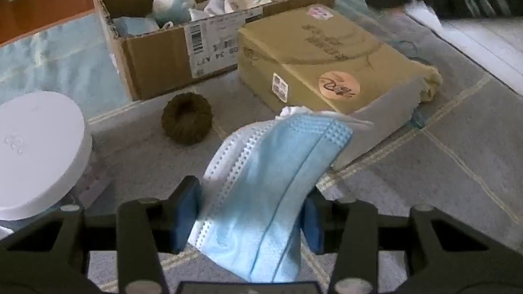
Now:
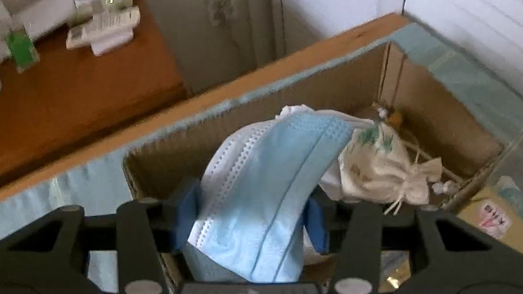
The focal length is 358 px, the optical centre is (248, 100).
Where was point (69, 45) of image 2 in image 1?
out of view
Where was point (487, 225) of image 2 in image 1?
[312, 14]
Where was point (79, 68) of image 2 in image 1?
[57, 1]
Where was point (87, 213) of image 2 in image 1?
[58, 46]
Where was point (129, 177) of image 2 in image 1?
out of view
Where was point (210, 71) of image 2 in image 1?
hidden
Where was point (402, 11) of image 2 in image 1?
out of view
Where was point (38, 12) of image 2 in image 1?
out of view
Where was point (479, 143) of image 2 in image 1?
out of view
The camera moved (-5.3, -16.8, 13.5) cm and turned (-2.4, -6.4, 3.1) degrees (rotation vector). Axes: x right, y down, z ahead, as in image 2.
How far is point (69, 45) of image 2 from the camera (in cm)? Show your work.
Match in image 1: out of view, so can't triangulate
Estimated depth ≈ 53.8 cm
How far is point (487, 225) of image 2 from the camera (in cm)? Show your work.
Match in image 1: (312, 14)
Lens distortion: too large to triangulate
Estimated depth ≈ 16.5 cm
